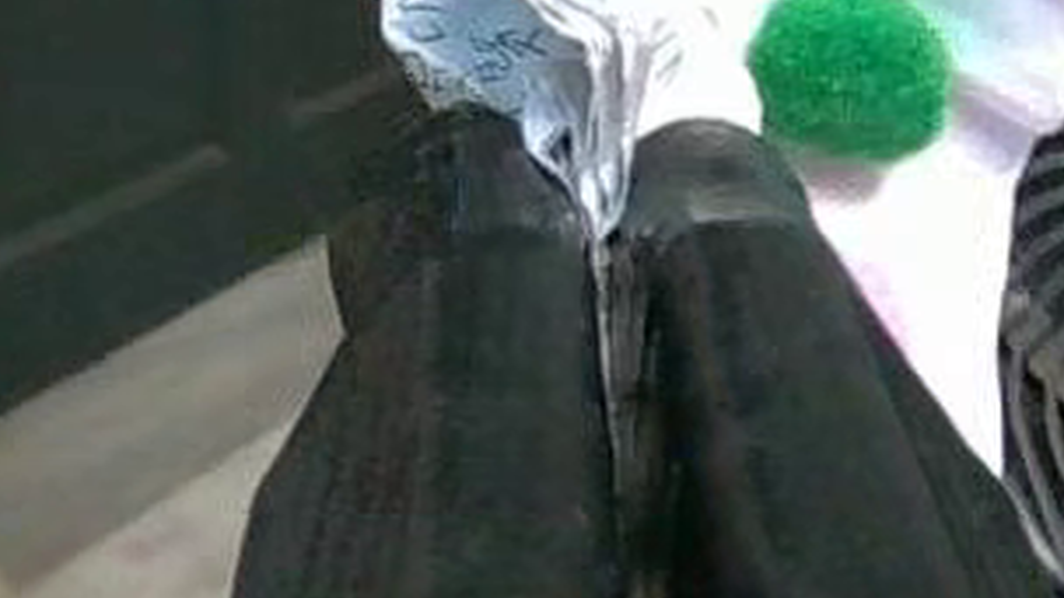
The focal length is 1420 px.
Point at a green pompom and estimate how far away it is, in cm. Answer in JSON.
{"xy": [845, 61], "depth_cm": 13.2}
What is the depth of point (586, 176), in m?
0.090
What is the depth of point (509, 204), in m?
0.078
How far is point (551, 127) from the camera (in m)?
0.096
